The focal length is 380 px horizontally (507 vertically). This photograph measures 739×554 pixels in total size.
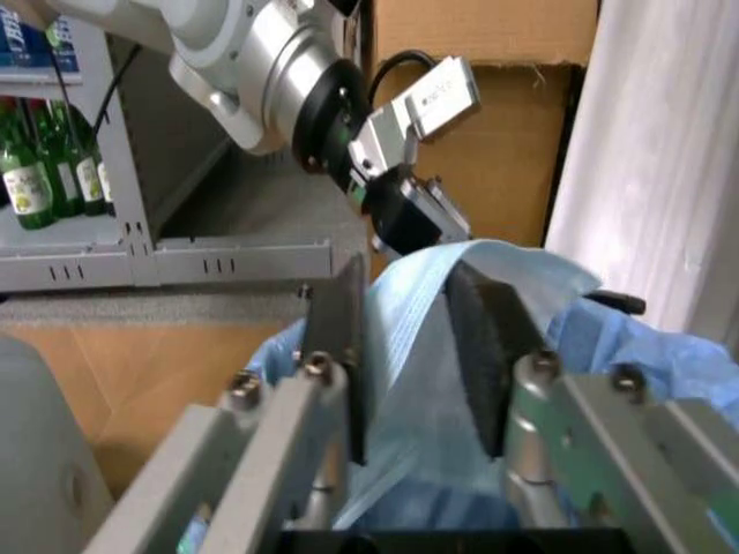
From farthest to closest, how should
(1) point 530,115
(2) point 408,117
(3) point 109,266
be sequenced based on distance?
1. (3) point 109,266
2. (1) point 530,115
3. (2) point 408,117

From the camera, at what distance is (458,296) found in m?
0.13

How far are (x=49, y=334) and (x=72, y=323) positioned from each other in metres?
0.04

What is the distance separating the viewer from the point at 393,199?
0.785 ft

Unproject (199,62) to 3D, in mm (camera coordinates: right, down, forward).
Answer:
(-126, -123, 281)

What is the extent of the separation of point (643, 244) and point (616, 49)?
7.35 inches

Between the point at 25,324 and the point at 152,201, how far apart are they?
1.088 ft

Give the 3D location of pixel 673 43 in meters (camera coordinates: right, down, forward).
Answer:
(0.345, -0.199, 0.416)

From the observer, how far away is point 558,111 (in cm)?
64.8

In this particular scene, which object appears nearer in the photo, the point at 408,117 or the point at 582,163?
the point at 408,117

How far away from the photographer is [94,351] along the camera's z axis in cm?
75.7

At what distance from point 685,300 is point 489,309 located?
1.660 feet

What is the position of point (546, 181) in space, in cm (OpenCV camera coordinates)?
(33.5, -13.7, 69.2)

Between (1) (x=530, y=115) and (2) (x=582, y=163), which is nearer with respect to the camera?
(2) (x=582, y=163)

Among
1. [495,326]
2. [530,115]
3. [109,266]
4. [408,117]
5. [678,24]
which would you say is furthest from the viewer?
[109,266]

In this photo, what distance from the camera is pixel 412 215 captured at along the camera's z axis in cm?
23.9

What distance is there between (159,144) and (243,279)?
0.30m

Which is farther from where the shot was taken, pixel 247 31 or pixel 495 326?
pixel 247 31

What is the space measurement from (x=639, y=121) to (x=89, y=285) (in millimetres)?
1043

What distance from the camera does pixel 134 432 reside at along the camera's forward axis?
2.008ft

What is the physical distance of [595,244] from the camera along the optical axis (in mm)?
521

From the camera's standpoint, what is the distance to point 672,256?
45.3cm

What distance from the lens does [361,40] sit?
2.110ft
